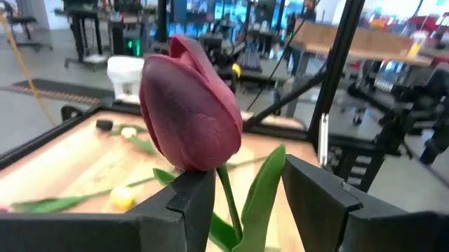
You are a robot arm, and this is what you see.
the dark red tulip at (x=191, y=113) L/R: left
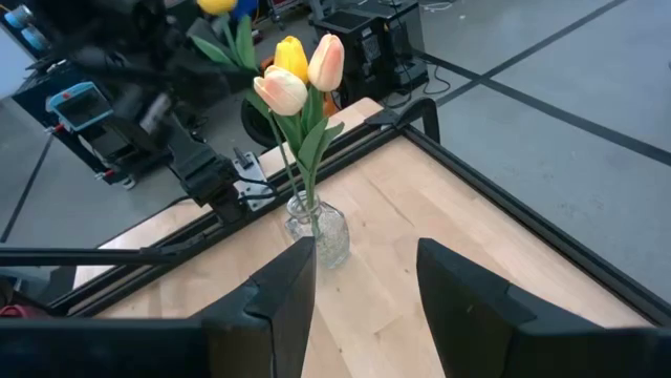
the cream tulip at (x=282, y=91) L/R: left
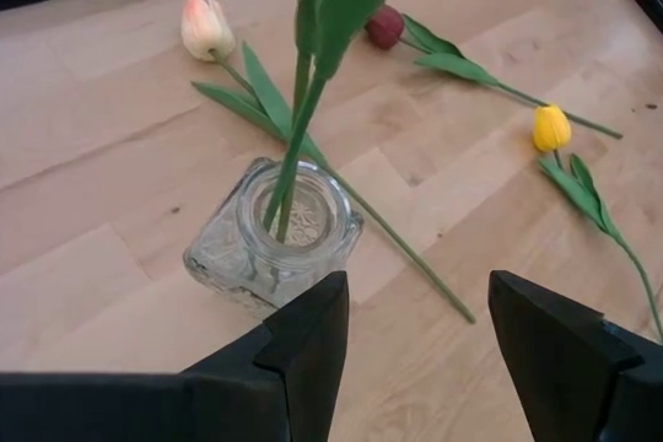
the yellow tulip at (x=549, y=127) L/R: right
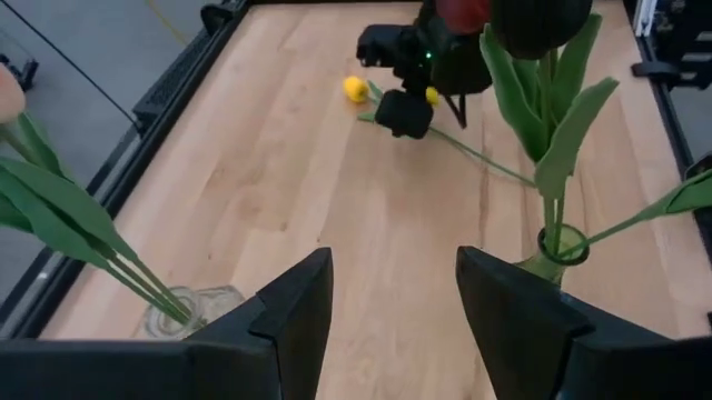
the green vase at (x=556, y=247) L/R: right
